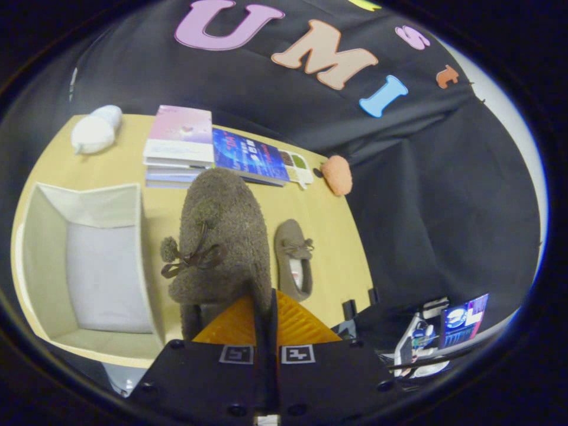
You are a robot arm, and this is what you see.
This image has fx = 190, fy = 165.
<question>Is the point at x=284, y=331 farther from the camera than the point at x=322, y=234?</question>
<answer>nope</answer>
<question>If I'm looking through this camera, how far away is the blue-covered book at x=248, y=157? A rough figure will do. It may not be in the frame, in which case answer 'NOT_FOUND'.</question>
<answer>Close to 21 in.</answer>
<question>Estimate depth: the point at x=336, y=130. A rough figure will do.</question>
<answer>About 36 in.</answer>
